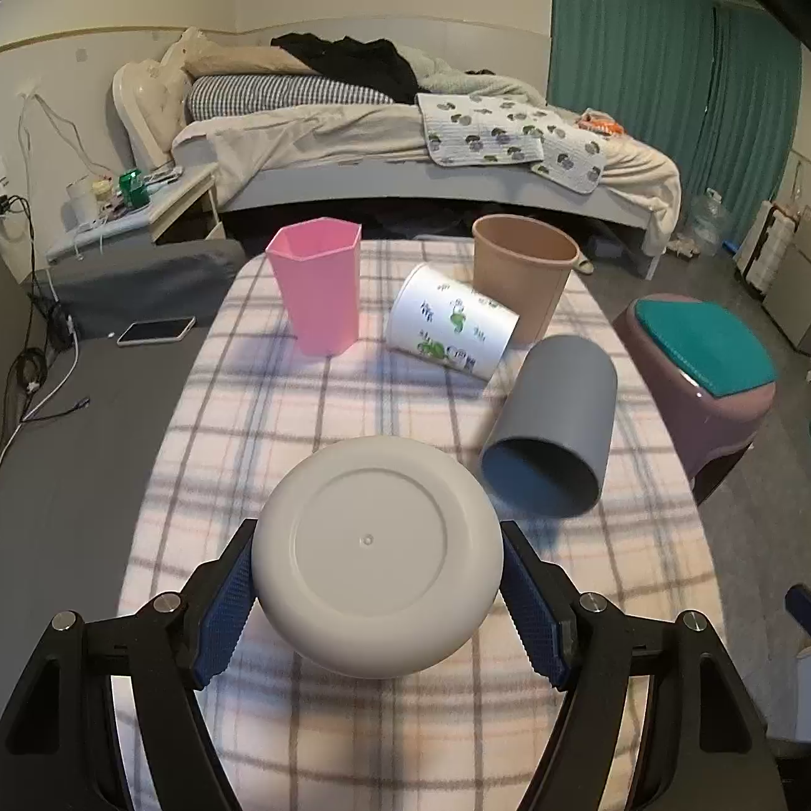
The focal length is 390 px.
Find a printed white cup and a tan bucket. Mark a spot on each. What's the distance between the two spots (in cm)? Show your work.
Printed white cup: pixel (453, 328), depth ≈ 25.0 cm
Tan bucket: pixel (518, 269), depth ≈ 25.1 cm
Difference in the image plane ≈ 7.1 cm
Depth difference = 25.1 - 25.0 = 0.1 cm
Straight-line distance = √(difference in the image plane² + depth difference²) = √(7.1² + 0.1²) = 7.1 cm
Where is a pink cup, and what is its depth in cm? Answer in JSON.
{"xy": [319, 287], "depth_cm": 24.8}
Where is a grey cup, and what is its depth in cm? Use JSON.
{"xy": [549, 431], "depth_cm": 17.1}
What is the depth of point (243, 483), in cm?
23.4
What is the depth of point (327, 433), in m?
0.258
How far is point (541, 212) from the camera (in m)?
1.431
